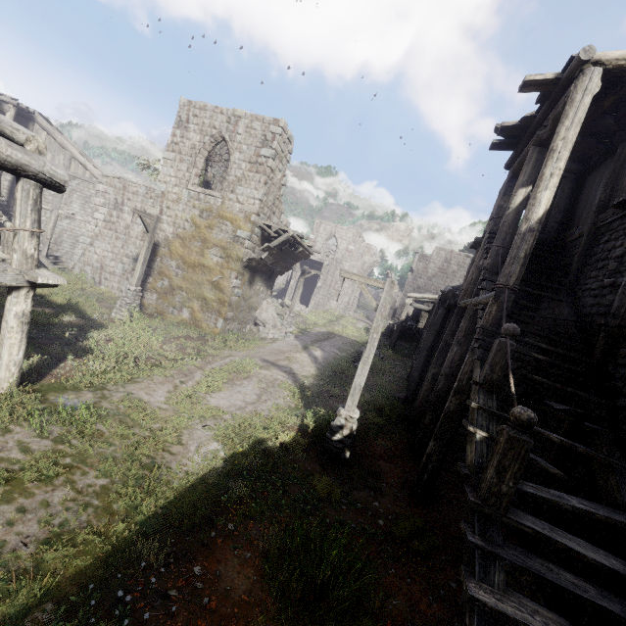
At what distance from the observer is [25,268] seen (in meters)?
6.47

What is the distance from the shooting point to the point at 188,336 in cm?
1471

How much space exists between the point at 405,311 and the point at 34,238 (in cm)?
2376

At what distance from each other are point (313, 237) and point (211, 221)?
2495cm

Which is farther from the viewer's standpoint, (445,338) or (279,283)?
(279,283)

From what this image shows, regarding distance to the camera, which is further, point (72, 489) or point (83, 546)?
point (72, 489)

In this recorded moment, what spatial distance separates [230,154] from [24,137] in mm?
10891

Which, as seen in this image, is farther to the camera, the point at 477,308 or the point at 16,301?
the point at 477,308

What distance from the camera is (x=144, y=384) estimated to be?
859 centimetres

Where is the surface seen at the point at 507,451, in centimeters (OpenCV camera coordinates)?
(244, 173, 393)

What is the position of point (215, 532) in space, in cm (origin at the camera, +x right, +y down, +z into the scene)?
(-152, 339, 486)

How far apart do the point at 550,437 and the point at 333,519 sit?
4.00 meters

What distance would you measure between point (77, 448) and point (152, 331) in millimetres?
9082

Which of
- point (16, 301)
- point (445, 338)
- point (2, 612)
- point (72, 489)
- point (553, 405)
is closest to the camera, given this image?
point (2, 612)

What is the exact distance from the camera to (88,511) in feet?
14.4

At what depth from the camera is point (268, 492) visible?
6128 mm

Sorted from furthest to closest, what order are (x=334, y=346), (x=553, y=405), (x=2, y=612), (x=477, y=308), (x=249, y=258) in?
(x=334, y=346) → (x=249, y=258) → (x=477, y=308) → (x=553, y=405) → (x=2, y=612)

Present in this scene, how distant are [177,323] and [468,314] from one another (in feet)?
43.8

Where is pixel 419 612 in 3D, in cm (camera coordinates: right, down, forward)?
(153, 429, 450)

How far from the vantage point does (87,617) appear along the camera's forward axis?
3.34m

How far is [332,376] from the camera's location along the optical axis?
14.5 meters

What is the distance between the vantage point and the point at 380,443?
31.4 ft

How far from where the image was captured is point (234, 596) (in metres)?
4.02
